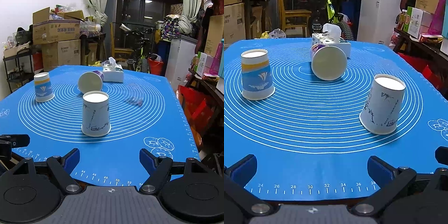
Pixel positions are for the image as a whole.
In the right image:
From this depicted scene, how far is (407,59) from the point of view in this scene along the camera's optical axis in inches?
45.91

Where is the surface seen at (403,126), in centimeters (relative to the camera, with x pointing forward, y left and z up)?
(30.3, -12.1, -2.6)

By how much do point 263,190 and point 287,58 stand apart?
0.417m

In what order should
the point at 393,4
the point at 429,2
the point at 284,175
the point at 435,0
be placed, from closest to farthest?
1. the point at 284,175
2. the point at 435,0
3. the point at 429,2
4. the point at 393,4

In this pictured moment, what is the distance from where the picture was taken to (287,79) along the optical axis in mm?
392

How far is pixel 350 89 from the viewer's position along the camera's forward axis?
0.387 meters

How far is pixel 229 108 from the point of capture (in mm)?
283

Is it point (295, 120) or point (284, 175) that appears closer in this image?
point (284, 175)

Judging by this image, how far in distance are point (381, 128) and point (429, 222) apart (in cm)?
23.0

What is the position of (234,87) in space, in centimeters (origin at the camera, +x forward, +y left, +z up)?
(34.4, 22.4, 5.7)

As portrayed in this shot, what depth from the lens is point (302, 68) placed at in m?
0.444

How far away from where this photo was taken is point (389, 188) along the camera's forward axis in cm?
7.4

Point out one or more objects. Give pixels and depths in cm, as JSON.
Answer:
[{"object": "blue-and-yellow cup", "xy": [257, 75], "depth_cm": 29.0}, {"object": "blue mat", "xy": [313, 149], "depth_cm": 23.7}, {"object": "purple cup", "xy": [328, 62], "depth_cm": 38.2}, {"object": "tissue box", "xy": [330, 41], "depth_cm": 50.6}]

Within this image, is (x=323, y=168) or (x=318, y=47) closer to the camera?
(x=323, y=168)

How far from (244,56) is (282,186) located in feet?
0.753

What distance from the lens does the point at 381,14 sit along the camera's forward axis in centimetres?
142.4

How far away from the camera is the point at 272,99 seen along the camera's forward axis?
1.050 feet

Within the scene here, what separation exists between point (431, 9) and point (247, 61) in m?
1.195
